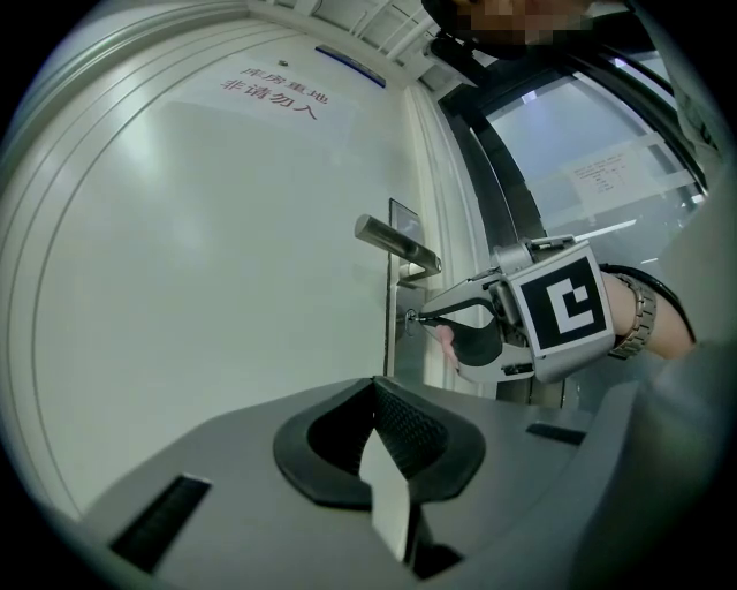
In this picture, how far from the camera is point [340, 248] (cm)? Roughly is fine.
About 20 cm
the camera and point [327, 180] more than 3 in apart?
Yes
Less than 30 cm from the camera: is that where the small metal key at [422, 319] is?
Yes
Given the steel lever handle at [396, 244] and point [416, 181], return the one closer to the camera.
The steel lever handle at [396, 244]
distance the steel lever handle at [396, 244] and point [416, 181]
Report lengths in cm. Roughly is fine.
About 27 cm
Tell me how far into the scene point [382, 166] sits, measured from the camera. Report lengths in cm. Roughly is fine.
About 28 cm
